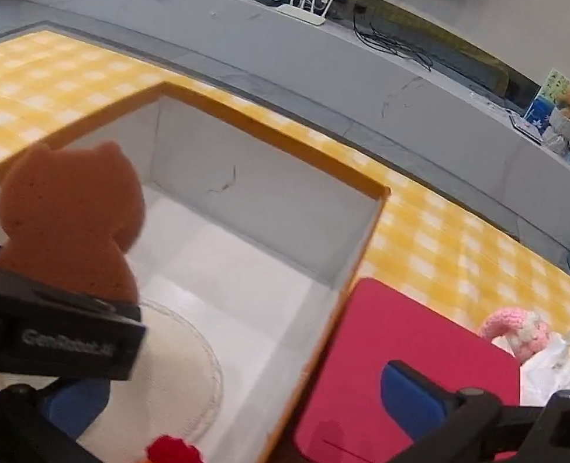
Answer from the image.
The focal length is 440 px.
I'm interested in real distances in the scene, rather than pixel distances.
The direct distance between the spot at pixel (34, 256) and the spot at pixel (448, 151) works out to one hundred seventy-one centimetres.
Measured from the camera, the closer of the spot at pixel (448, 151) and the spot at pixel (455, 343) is the spot at pixel (455, 343).
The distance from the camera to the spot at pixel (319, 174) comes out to thirty-four centimetres.
